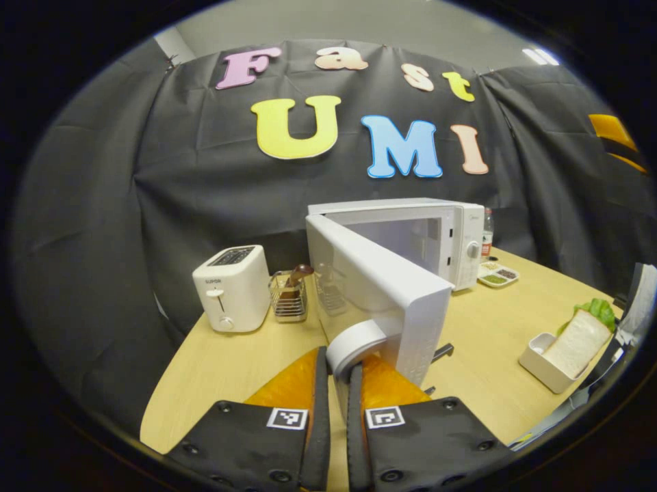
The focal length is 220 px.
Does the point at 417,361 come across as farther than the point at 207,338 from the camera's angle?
No

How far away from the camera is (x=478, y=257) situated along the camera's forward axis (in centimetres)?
49.1

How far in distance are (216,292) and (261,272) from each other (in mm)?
160

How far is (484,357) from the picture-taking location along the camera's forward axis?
0.275 meters

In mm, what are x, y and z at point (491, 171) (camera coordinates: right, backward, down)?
(869, -871, -465)

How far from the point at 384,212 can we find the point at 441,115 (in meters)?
0.870

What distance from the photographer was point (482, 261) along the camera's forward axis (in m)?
0.697

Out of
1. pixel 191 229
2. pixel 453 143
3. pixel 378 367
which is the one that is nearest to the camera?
pixel 378 367

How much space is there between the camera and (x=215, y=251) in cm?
71.9

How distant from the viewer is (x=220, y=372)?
0.307 meters

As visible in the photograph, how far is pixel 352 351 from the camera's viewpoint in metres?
0.111

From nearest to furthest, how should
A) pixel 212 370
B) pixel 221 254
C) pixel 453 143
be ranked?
pixel 212 370 → pixel 221 254 → pixel 453 143

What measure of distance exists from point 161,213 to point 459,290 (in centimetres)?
104.4

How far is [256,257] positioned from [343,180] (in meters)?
0.465

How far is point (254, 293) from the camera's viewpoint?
47.1cm

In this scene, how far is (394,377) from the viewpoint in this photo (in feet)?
0.304

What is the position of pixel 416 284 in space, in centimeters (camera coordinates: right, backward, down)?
(4.7, -11.0, 2.4)

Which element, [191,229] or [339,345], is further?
[191,229]

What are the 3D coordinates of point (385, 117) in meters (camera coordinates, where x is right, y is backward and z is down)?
(0.238, -0.756, -0.624)

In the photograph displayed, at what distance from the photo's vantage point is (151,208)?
613 mm

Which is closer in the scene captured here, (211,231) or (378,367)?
(378,367)

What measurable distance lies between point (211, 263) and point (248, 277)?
0.366 ft

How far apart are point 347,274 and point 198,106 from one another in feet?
3.212
